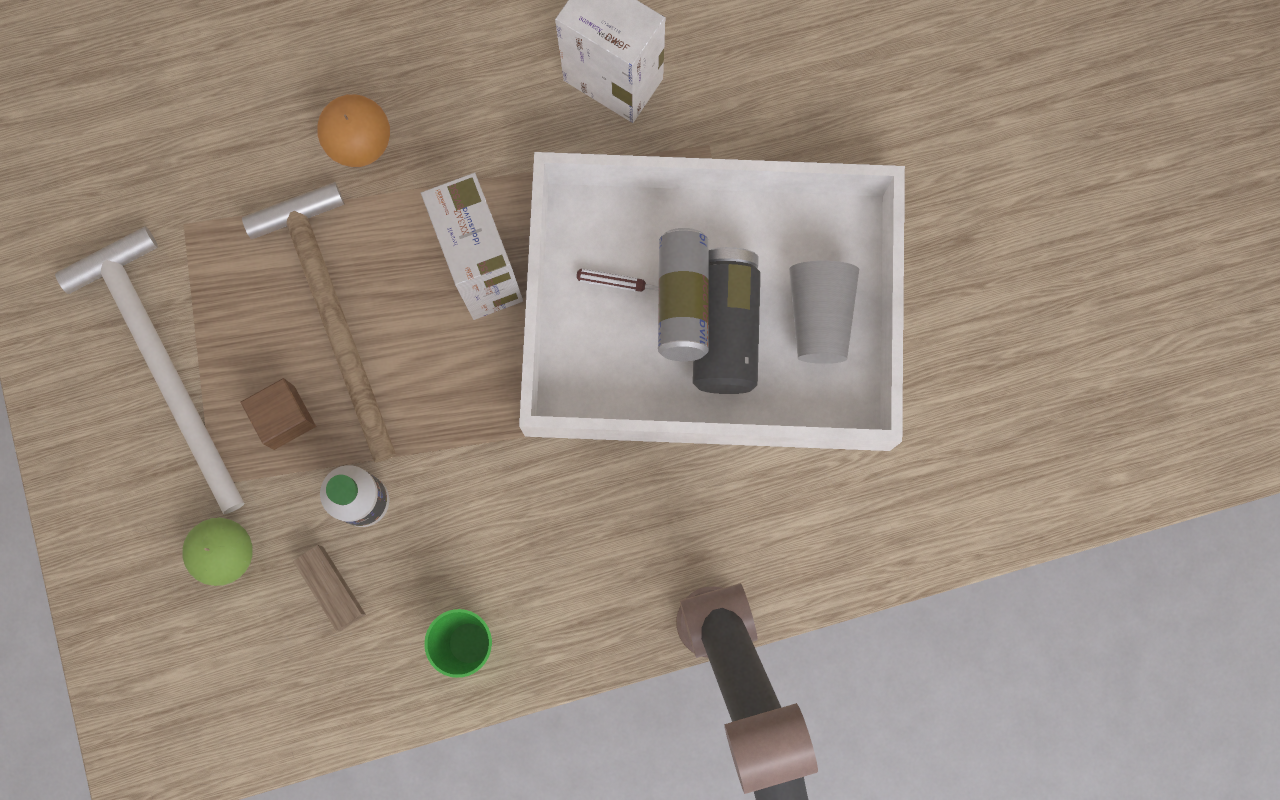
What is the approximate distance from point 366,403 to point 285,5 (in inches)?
19.15

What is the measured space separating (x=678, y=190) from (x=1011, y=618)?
39.47 inches

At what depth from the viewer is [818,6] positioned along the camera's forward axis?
5.409 feet

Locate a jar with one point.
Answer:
(731, 323)

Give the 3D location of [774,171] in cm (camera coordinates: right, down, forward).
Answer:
(14.5, -24.6, 153.5)

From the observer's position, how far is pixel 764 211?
1602 millimetres

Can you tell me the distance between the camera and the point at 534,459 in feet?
5.119

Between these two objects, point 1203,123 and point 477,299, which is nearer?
point 477,299

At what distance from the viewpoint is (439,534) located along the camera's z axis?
154.7 cm

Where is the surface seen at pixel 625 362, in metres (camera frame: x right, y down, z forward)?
(-0.016, -0.041, 1.573)

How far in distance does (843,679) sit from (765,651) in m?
0.128

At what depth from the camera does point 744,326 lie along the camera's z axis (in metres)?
1.513

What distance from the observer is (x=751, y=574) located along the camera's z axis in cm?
153.9

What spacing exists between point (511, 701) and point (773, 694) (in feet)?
1.321

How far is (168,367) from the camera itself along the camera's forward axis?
5.102 ft

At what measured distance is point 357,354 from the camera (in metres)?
1.560
